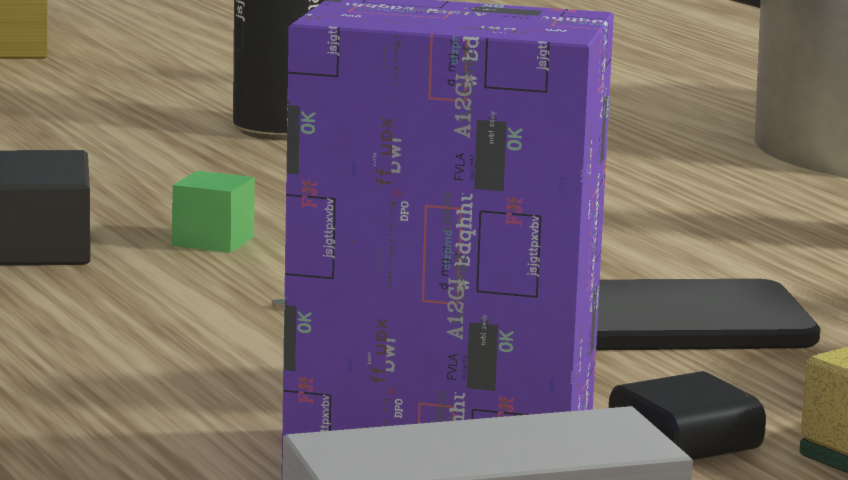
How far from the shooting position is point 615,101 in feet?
4.70

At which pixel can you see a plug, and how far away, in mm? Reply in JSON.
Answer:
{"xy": [697, 412], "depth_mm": 859}

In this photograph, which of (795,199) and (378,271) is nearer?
(378,271)

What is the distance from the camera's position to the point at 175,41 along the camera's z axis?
5.128ft

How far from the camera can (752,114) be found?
1.41 metres

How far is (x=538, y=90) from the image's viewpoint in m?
0.77

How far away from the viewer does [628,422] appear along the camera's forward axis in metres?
0.73

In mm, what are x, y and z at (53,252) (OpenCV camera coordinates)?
(-164, 6, 1070)

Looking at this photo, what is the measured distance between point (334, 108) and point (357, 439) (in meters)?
0.13

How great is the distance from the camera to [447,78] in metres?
0.78

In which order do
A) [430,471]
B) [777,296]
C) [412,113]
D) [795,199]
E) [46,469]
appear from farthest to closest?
[795,199] → [777,296] → [46,469] → [412,113] → [430,471]

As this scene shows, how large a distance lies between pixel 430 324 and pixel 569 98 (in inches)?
3.57

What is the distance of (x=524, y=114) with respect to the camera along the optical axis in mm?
775

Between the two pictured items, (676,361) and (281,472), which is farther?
(676,361)

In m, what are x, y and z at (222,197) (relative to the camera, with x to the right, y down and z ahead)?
(-0.092, -0.019, 1.095)

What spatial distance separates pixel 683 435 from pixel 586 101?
0.480ft

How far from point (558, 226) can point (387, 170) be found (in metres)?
0.06

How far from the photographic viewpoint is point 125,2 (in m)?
1.69
